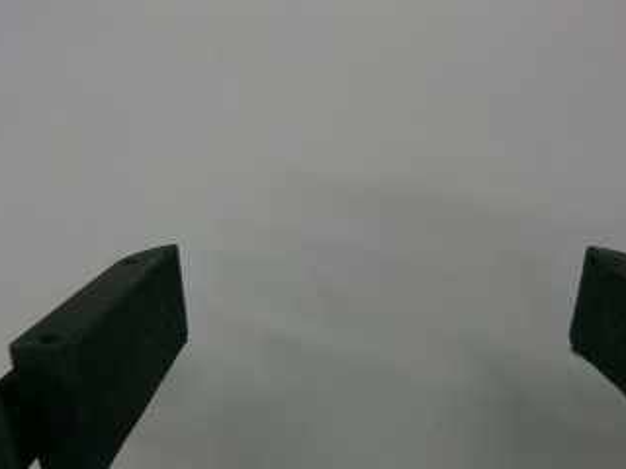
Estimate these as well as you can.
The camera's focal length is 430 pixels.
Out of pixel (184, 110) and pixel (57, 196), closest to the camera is pixel (57, 196).
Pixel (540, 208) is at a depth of 14.2 centimeters.
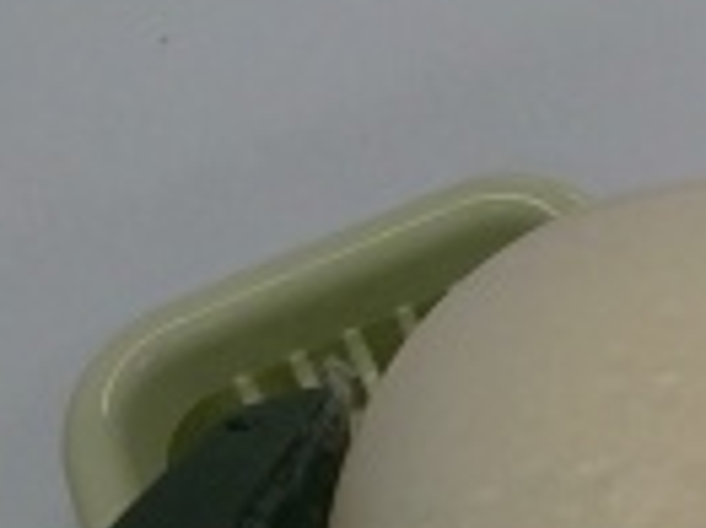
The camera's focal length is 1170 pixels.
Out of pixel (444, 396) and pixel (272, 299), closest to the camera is pixel (444, 396).
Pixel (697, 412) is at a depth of 7.2 centimeters.
